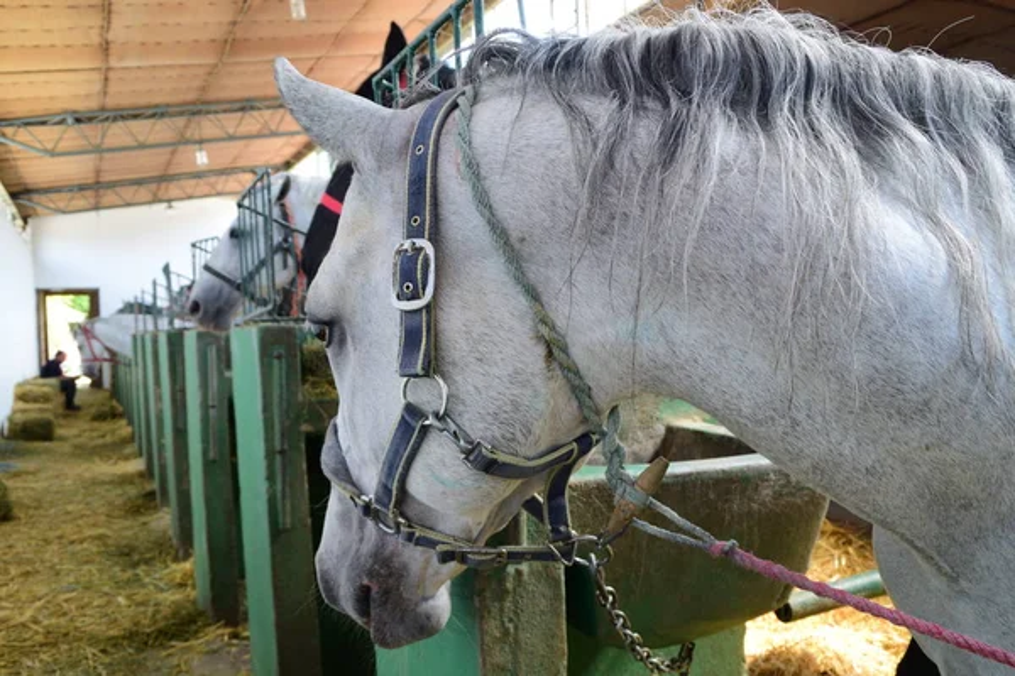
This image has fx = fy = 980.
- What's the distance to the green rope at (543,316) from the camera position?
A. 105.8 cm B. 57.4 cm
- A. 105.8 cm
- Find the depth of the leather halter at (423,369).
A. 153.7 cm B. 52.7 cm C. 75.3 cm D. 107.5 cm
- D. 107.5 cm
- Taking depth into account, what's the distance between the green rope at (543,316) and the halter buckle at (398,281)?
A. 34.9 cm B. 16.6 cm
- B. 16.6 cm
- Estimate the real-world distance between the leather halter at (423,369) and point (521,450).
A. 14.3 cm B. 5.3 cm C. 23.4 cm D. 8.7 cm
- A. 14.3 cm
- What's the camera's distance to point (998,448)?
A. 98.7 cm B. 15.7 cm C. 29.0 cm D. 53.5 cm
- A. 98.7 cm
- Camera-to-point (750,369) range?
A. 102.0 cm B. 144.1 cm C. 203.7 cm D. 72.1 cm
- A. 102.0 cm
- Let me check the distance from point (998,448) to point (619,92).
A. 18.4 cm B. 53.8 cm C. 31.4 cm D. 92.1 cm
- B. 53.8 cm
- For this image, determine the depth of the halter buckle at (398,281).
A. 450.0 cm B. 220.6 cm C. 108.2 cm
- C. 108.2 cm
